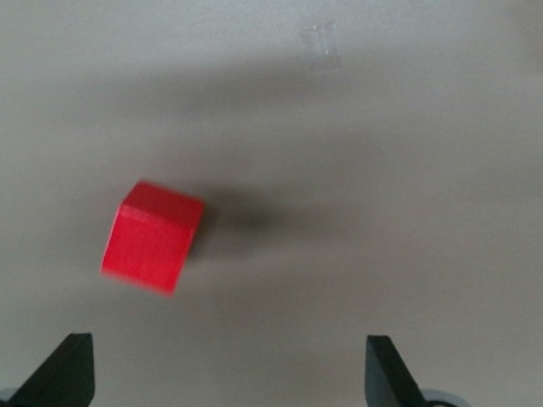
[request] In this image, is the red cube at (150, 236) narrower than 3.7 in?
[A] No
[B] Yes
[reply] B
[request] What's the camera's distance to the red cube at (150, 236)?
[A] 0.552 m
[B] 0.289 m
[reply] B
